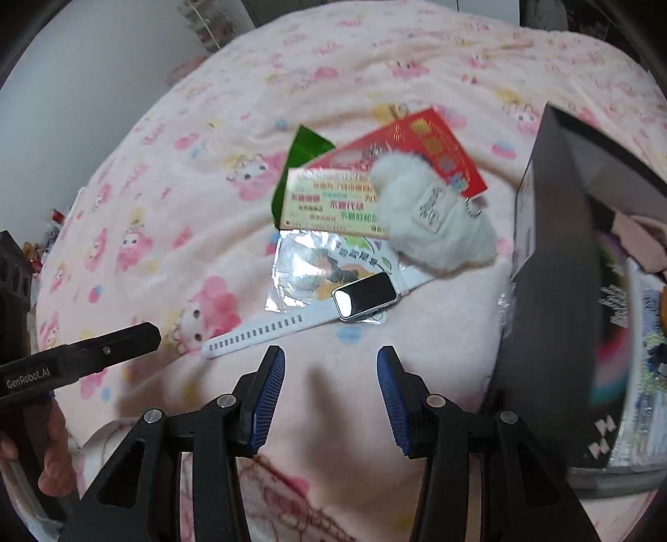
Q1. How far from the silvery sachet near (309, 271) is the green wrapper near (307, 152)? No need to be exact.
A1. 111 millimeters

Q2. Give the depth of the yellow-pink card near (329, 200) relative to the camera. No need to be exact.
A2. 192 millimeters

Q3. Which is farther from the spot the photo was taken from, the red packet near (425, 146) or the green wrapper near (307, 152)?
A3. The green wrapper

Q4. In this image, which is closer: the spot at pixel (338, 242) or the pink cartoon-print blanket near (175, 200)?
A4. The spot at pixel (338, 242)

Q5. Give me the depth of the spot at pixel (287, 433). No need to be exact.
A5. 142 millimeters

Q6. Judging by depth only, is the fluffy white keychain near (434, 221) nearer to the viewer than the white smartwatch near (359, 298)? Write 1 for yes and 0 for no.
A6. 1

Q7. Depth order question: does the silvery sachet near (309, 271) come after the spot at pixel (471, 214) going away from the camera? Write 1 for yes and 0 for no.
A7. 1

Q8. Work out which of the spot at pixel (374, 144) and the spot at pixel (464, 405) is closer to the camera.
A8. The spot at pixel (464, 405)

